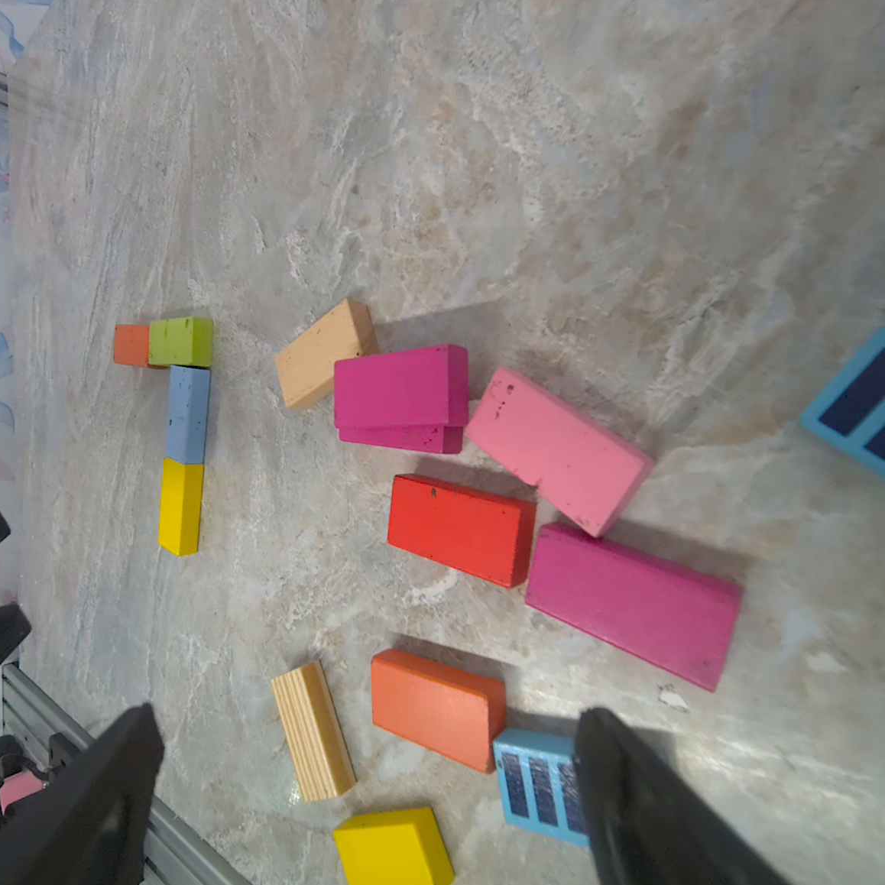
1. I need to know whether the red block seen at [456, 525] is less than 20 cm from the hand's fingertips. Yes or no?
yes
2. left/right distance from the fingertips to the tan block seen at [339, 337]
[cm] Use signs: + is right.
-2.0
3. What's the distance to the light blue block seen at [186, 378] from the camera position? [cm]
34.4
